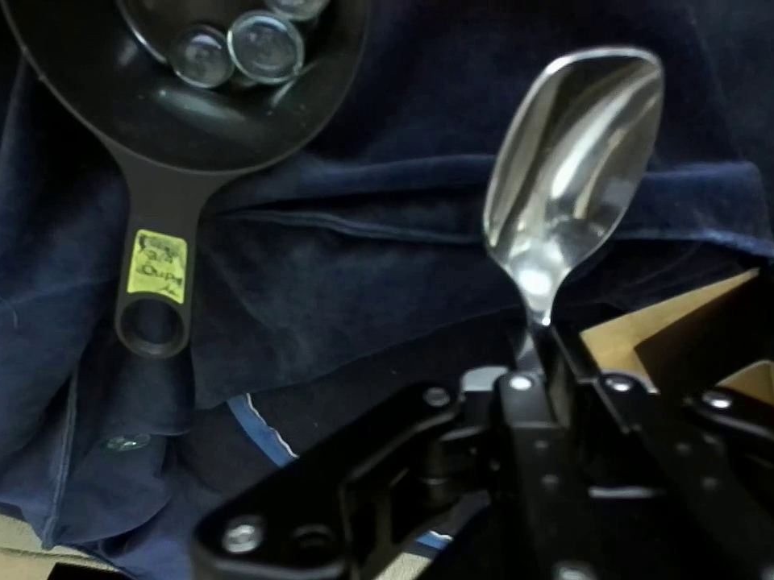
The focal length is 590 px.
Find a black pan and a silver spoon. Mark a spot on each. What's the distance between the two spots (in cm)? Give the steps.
Black pan: at (187, 138), depth ≈ 16.1 cm
Silver spoon: at (578, 143), depth ≈ 14.7 cm
Difference across the image ≈ 10.3 cm
Depth difference = 16.1 − 14.7 = 1.4 cm
Straight-line distance = √(difference across the image² + depth difference²) = √(10.3² + 1.4²) = 10.4 cm
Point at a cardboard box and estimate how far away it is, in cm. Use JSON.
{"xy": [729, 335], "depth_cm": 18.7}
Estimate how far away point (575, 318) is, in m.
0.209
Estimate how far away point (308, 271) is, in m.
0.190
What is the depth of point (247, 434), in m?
0.283
